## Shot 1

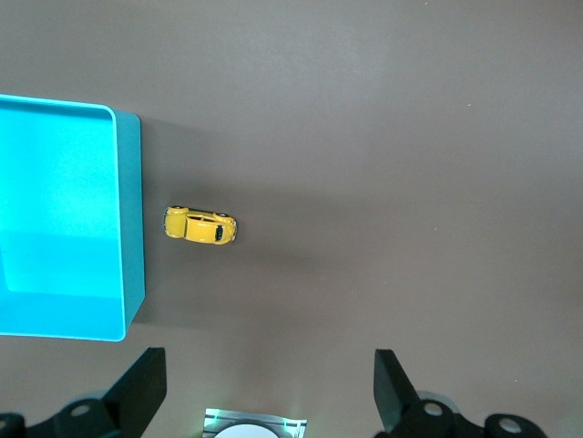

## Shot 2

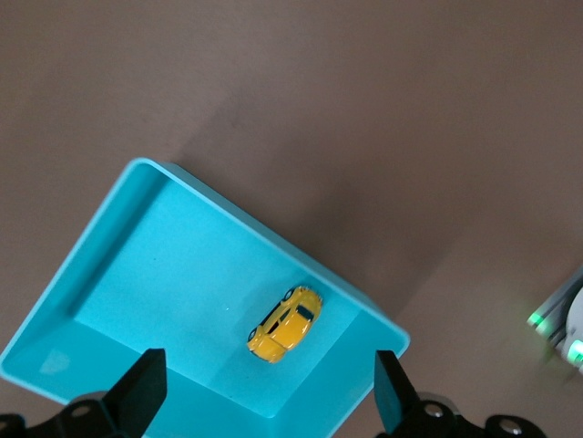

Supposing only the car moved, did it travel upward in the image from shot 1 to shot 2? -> no
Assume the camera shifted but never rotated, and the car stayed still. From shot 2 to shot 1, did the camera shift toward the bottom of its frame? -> yes
